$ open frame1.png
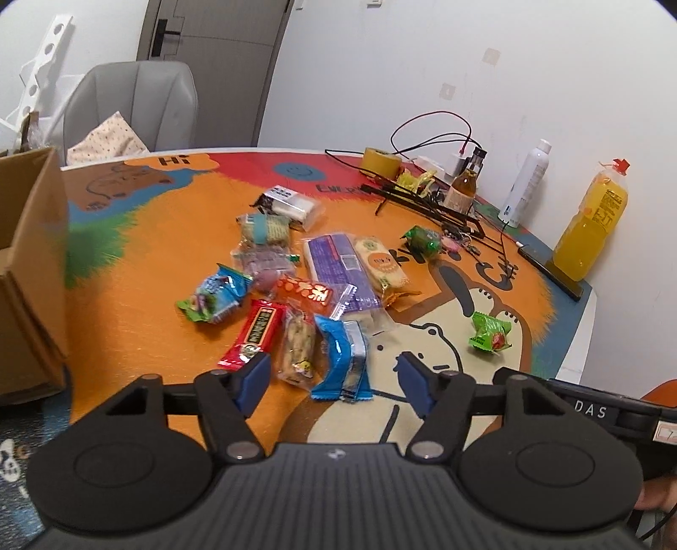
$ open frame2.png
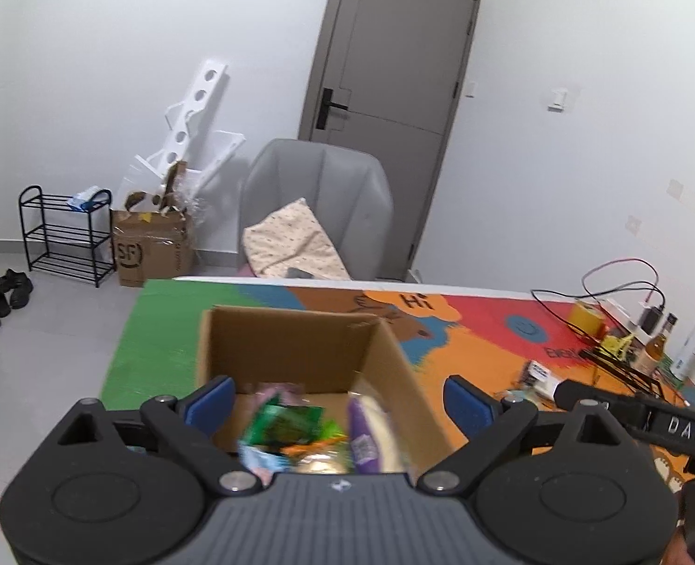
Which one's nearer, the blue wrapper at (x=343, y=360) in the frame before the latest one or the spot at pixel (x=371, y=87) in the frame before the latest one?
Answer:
the blue wrapper at (x=343, y=360) in the frame before the latest one
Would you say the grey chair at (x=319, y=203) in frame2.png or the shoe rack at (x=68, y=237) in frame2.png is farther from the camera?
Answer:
the shoe rack
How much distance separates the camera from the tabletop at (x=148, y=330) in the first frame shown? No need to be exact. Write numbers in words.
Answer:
two hundred two millimetres
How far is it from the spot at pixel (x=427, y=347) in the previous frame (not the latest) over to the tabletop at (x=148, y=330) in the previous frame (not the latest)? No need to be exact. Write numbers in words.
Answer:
two hundred thirty-two millimetres
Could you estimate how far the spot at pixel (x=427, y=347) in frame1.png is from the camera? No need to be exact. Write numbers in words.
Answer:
two hundred seventy-two millimetres
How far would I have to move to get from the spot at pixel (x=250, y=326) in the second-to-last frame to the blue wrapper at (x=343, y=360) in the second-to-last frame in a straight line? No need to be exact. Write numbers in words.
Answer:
sixty-nine millimetres
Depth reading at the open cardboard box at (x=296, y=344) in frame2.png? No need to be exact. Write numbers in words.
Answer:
three hundred four millimetres
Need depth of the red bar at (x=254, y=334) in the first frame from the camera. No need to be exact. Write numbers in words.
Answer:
two hundred seven millimetres
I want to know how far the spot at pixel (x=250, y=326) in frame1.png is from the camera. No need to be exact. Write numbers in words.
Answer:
two hundred thirteen millimetres
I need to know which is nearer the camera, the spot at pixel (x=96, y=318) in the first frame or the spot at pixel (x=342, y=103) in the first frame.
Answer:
the spot at pixel (x=96, y=318) in the first frame
